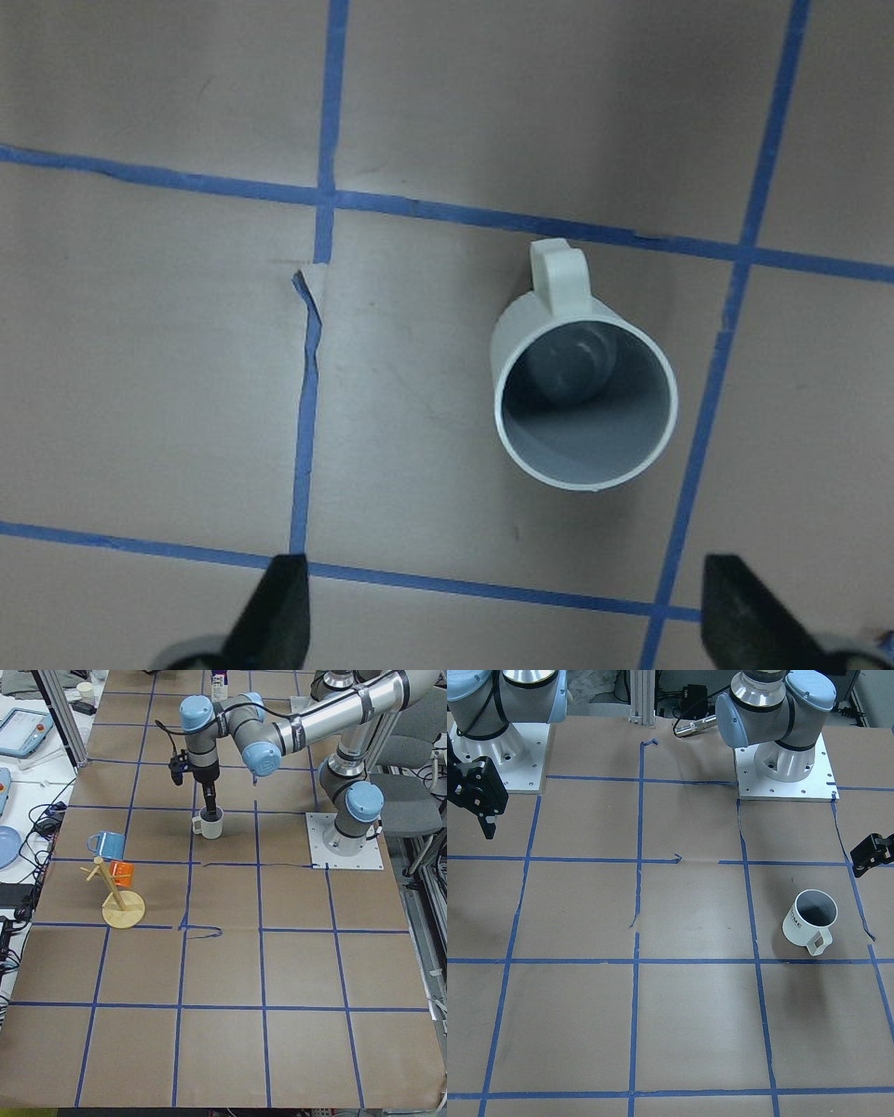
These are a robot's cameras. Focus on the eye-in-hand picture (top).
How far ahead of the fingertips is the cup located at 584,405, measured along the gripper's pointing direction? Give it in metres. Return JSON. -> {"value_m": 0.222}
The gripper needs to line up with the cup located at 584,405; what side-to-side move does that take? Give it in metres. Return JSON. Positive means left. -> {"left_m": -0.065}
